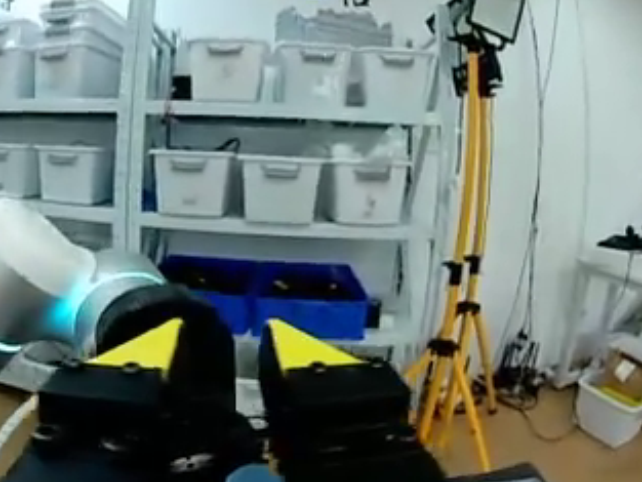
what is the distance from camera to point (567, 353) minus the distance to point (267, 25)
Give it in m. 0.32m
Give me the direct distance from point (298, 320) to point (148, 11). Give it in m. 1.28m
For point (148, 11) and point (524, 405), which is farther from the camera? point (524, 405)
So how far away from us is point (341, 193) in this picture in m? 1.51m
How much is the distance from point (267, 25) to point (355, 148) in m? 0.91m
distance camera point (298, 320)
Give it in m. 1.53m
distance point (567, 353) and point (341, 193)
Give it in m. 1.82m
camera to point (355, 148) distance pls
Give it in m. 1.50m
